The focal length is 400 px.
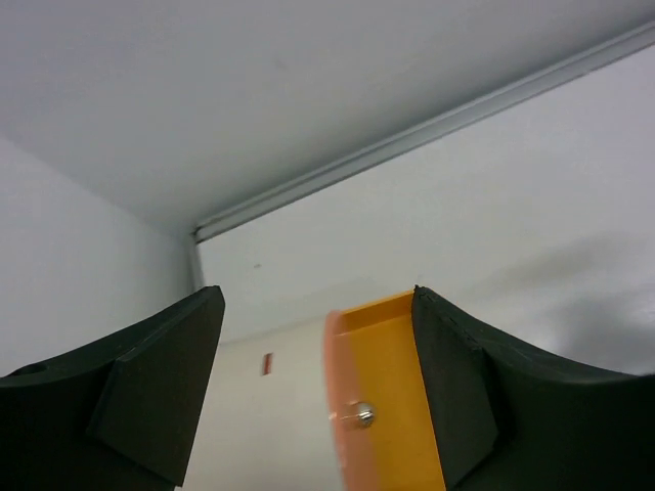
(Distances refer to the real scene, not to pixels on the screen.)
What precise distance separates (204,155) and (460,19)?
0.437m

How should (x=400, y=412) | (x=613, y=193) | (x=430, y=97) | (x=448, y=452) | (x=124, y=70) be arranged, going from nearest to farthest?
1. (x=448, y=452)
2. (x=400, y=412)
3. (x=124, y=70)
4. (x=613, y=193)
5. (x=430, y=97)

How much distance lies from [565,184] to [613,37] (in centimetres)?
29.7

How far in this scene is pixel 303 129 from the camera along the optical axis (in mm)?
663

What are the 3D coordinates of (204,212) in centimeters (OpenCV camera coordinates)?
(-24.5, -6.5, 77.1)

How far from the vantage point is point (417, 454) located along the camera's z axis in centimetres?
42.2

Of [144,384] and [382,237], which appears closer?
[144,384]

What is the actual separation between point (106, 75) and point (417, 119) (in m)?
0.485

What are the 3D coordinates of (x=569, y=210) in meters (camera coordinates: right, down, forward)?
(0.342, -0.051, 0.571)

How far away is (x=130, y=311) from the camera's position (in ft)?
2.066

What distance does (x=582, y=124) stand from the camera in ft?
2.011

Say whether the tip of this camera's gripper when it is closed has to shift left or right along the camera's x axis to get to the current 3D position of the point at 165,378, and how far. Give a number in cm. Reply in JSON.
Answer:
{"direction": "left", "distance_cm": 3.6}

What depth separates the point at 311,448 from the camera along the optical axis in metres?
0.314

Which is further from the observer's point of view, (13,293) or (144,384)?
(13,293)

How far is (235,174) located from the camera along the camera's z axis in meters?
0.711

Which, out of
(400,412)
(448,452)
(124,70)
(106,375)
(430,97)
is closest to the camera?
(106,375)

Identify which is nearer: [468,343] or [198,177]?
[468,343]

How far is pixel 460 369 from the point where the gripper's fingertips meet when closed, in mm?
67

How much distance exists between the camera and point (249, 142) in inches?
25.83

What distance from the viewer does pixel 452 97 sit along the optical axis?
2.275 feet

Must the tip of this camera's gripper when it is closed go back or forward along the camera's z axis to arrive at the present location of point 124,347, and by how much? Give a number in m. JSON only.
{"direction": "back", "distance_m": 0.060}

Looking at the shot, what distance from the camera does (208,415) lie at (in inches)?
13.81

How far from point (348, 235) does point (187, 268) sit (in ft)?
1.219

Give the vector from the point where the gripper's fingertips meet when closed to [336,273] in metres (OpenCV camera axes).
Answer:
(0.014, 0.026, 0.489)

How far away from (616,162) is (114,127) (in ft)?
2.368

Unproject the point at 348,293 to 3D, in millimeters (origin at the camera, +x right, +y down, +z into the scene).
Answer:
(26, 73, 620)

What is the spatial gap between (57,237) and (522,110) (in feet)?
2.393
